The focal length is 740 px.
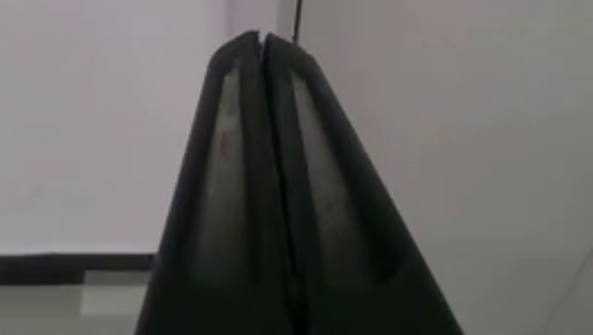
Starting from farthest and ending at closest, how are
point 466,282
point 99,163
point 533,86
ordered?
point 99,163 > point 466,282 > point 533,86

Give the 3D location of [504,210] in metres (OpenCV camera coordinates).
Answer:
(0.126, 0.025, 0.476)

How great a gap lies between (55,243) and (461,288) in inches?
18.85

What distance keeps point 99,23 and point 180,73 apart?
0.09 metres

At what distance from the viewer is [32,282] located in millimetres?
857

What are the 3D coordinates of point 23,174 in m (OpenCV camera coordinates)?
(-0.283, 0.007, 0.731)

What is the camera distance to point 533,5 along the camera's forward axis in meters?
0.36

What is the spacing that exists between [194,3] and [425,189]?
0.27m

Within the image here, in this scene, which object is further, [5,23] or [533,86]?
[5,23]

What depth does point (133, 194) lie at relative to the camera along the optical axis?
778 mm

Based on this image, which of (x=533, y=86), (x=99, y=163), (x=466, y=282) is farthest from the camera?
(x=99, y=163)

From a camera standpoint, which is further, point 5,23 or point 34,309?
point 34,309

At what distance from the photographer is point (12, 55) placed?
620 millimetres

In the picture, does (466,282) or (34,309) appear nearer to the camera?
(466,282)

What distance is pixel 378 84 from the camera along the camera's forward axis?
14.72 inches

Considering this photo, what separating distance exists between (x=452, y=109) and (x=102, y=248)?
0.55 metres

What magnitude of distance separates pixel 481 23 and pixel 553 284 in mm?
258

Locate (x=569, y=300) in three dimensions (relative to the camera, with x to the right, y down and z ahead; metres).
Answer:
(0.193, 0.093, 0.566)

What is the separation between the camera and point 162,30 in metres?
0.62

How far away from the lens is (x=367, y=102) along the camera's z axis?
382 mm

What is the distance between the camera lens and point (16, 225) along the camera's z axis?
0.79 metres

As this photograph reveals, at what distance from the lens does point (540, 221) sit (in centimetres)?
49.2

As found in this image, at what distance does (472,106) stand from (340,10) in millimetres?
106
